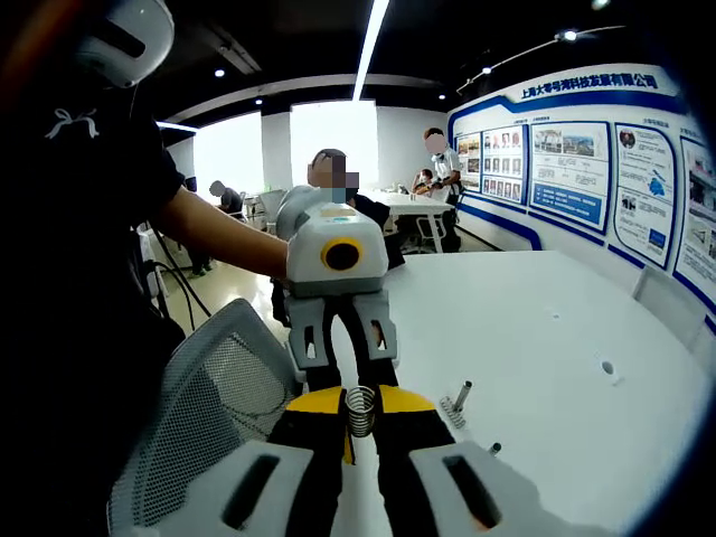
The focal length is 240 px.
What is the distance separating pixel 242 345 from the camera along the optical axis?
0.951ft

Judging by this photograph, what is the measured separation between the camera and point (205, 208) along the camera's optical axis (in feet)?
0.85

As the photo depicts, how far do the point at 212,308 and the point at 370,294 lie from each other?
92.80 inches

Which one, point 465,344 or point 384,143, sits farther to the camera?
point 384,143

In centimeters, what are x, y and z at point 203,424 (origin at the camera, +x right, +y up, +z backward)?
(-17.8, -16.5, -18.1)

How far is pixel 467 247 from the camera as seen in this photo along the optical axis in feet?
10.86

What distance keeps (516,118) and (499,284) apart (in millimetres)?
2964

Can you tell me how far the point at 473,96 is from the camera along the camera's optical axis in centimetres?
274.7

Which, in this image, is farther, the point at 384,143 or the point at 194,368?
the point at 384,143

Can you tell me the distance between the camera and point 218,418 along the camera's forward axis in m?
0.20

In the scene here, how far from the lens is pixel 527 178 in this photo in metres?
2.20

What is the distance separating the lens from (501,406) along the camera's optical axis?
0.27 metres

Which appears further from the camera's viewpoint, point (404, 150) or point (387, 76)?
point (404, 150)

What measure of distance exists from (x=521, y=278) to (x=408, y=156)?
421.0cm

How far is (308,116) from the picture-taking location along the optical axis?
3.71m

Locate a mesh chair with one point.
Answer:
(214,392)

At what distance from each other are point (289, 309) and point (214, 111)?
5575 mm

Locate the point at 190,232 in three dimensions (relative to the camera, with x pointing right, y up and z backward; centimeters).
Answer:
(-22.7, 6.0, -24.9)
